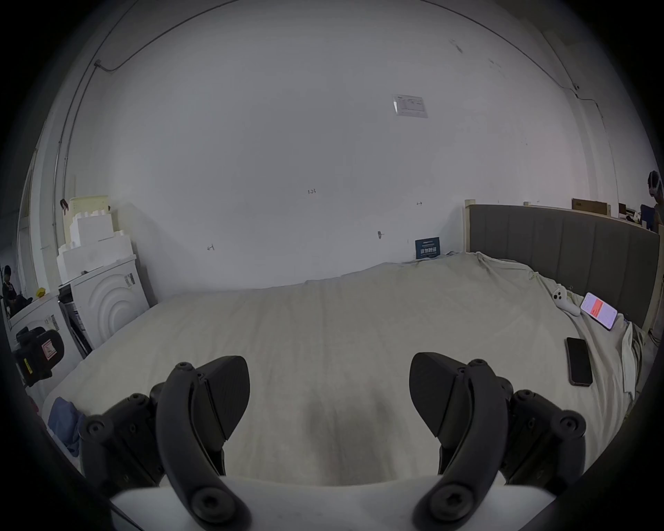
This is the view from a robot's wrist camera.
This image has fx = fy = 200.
Is the distance from the camera to pixel (185, 186) smaller than the distance from the camera to pixel (447, 351)? Answer yes or no. no
Find the depth of pixel (230, 316). Use millimeters. Leave out the unit. 701
Is pixel (319, 428) or pixel (457, 238) the nearer one? pixel (319, 428)
Let me know whether pixel (373, 419) is farther from the camera than 100 mm. Answer yes or no. yes
camera to pixel (190, 122) distance pls
Use millimeters. Leave out the unit. 783
Tell me how far it is between pixel (373, 419) and pixel (319, 428). Use millimeters. Leave out the unit. 93
Pixel (447, 351) is how far from pixel (457, 238)? Use millimeters. Leave out the unit. 1006
dist pixel (190, 122) to pixel (230, 316)? Use millimeters. Leave out the unit. 1187
